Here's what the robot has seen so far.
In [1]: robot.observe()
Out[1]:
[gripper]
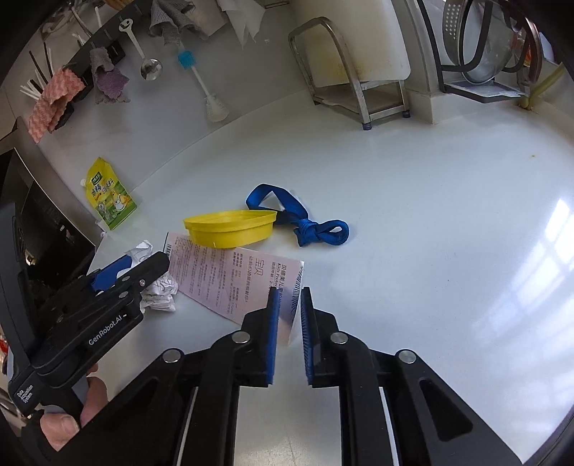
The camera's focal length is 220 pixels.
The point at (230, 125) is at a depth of 40.4 cm.
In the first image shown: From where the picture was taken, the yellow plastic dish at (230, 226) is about 13.4 cm away.
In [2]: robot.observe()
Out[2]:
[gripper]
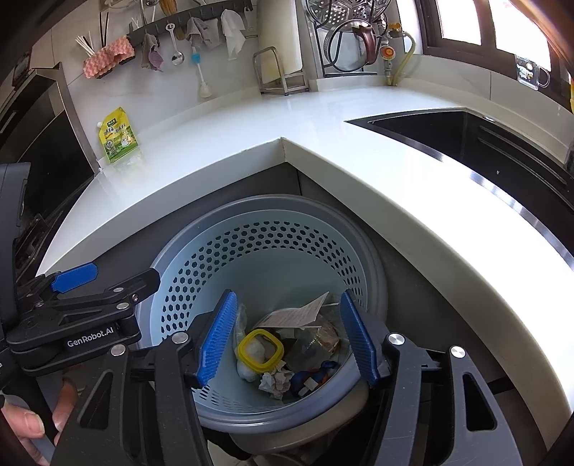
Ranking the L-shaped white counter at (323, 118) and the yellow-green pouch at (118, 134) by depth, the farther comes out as the yellow-green pouch.
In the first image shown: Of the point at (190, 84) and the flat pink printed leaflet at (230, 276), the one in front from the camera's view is the flat pink printed leaflet at (230, 276).
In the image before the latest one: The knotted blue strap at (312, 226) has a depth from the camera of 15.9 cm.
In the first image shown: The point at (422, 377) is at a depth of 5.1 cm.
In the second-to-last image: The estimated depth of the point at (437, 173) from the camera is 16.1 cm.
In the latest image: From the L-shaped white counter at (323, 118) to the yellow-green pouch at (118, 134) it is 69.9 cm.
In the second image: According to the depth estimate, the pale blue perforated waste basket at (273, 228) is 30.7 cm from the camera.
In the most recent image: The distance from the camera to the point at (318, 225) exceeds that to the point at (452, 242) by 16.2 cm.
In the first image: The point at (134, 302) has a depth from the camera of 11.1 cm.
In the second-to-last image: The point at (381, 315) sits 11.5 cm from the camera.
